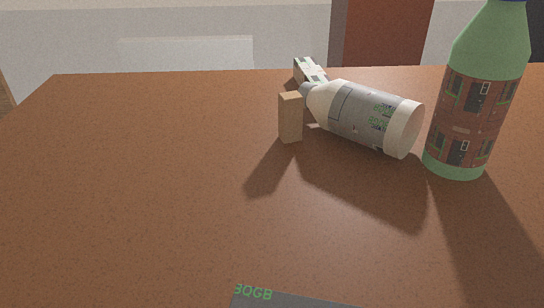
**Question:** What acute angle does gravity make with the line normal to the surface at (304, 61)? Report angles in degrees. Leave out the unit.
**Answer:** 0

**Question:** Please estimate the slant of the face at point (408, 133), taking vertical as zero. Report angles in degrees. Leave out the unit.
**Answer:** 0

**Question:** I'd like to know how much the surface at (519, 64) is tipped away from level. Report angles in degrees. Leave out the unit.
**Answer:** 90

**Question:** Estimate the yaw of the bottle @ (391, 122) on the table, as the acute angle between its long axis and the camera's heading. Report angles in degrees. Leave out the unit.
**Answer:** 49

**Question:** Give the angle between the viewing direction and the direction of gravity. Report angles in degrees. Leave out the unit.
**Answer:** 55

